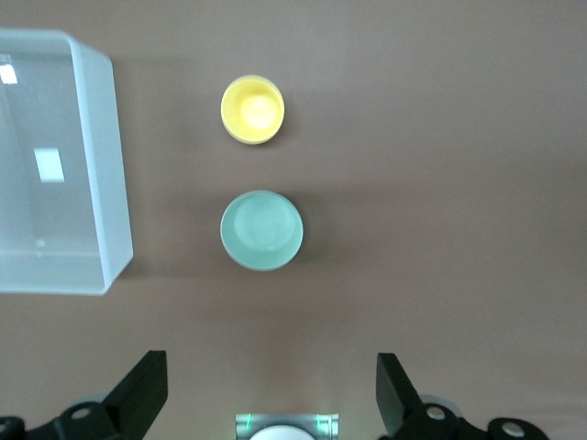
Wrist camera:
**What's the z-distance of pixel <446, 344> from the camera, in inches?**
approx. 24.8 inches

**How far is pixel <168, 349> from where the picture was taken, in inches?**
approx. 25.1 inches

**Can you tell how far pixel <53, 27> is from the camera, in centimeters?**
approx. 47.3 centimeters

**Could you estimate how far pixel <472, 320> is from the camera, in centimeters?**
approx. 61.5 centimeters

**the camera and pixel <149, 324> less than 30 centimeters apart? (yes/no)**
no

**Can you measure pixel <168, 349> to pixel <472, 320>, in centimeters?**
approx. 54.2 centimeters

